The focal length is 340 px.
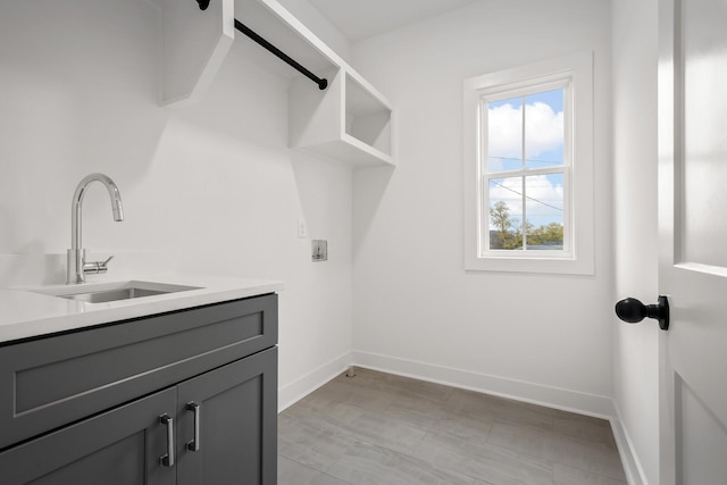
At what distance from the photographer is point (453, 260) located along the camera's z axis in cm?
247

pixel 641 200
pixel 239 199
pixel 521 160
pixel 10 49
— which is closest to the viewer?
pixel 10 49

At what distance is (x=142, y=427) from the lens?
80cm

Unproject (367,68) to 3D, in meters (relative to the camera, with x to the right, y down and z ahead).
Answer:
(0.03, -1.42, 2.81)

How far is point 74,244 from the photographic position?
1.13 m

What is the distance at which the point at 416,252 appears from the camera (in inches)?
103

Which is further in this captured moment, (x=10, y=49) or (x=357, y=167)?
(x=357, y=167)

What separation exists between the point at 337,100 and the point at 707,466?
2.02 meters

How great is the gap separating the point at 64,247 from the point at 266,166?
1080 mm

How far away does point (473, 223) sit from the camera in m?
2.39

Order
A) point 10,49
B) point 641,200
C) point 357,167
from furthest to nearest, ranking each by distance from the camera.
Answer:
point 357,167
point 641,200
point 10,49

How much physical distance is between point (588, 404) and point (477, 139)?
1.81 meters

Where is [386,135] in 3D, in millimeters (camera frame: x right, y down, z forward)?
(183, -840, 2701)

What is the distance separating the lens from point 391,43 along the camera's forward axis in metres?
2.71

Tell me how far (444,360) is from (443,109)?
6.01 feet

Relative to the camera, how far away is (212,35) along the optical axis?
131cm

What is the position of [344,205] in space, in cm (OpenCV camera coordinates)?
(-15, -30, 278)

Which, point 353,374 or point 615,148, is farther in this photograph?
point 353,374

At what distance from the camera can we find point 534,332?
7.30ft

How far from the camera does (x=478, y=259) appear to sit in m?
2.38

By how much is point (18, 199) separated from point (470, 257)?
228 cm

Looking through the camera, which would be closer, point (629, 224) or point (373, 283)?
point (629, 224)

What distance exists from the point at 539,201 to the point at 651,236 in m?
1.15
